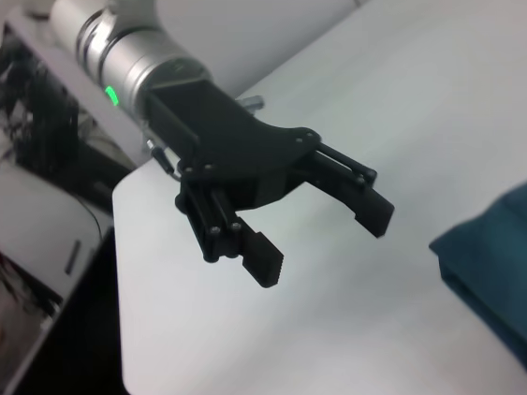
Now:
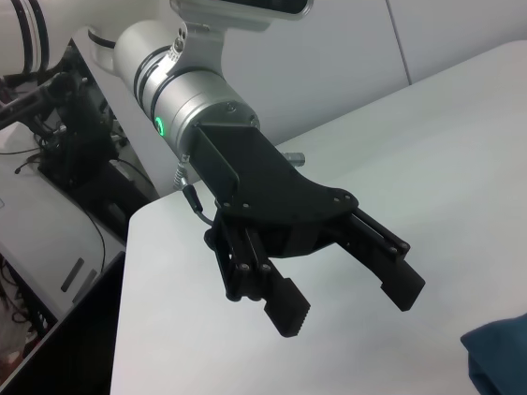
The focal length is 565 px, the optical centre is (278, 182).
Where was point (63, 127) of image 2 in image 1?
[30, 117]
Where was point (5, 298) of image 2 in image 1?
[12, 291]
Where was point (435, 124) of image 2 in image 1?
[390, 47]
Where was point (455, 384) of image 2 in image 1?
[434, 291]
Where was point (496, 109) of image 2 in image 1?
[446, 21]
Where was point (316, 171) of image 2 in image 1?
[283, 115]
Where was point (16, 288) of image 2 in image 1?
[21, 281]
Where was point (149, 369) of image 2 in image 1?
[155, 332]
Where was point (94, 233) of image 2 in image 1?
[85, 214]
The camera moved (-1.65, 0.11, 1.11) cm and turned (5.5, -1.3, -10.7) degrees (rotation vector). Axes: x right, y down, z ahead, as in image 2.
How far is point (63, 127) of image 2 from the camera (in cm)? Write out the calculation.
Match in image 1: (30, 117)
Lens distortion: small
With the camera's turn undone = (30, 117) rotated by (-5.5, 1.3, 10.7) degrees = (58, 129)
Shift in x = 58 − 63 = -5 px, too small to triangulate
Depth by eye ≈ 181.9 cm
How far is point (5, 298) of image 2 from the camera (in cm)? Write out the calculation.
Match in image 1: (12, 291)
Lens distortion: small
With the camera's turn undone = (12, 291) rotated by (-5.5, 1.3, 10.7) degrees = (2, 296)
Shift in x = 2 − 5 = -3 px, too small to triangulate
Depth by eye ≈ 246.1 cm
